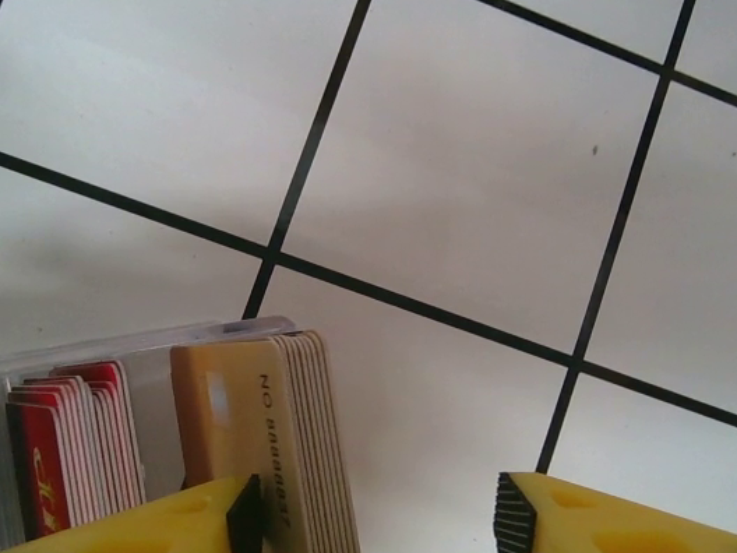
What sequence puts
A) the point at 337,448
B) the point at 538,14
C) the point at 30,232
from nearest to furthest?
the point at 337,448
the point at 30,232
the point at 538,14

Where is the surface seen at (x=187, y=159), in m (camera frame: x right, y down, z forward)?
(-0.053, -0.034, 0.164)

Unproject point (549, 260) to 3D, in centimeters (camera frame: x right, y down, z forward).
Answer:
(5.7, -0.5, 17.3)

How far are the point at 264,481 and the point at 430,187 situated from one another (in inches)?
4.22

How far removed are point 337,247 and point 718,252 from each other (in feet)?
0.41

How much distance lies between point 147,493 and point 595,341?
0.14 metres

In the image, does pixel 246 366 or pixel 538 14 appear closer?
pixel 246 366

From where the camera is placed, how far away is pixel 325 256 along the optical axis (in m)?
0.17

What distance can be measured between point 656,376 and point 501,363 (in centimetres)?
5.1

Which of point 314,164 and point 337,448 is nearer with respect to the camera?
point 337,448

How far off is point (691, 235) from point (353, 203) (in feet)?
0.36

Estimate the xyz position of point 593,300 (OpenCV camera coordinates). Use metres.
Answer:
(0.071, 0.008, 0.173)

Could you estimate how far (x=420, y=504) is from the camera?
163 mm

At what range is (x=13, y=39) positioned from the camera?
161 millimetres

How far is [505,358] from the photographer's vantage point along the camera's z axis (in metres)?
0.17

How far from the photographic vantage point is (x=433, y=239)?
0.556ft

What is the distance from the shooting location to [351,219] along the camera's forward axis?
167 mm

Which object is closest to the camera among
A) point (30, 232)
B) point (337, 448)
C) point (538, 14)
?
point (337, 448)

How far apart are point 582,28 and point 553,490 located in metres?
0.15

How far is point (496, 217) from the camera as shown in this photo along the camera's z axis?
0.564 ft

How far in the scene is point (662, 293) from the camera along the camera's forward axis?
17.6 centimetres

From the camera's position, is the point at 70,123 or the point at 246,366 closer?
the point at 246,366

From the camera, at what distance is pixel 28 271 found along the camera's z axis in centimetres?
15.7
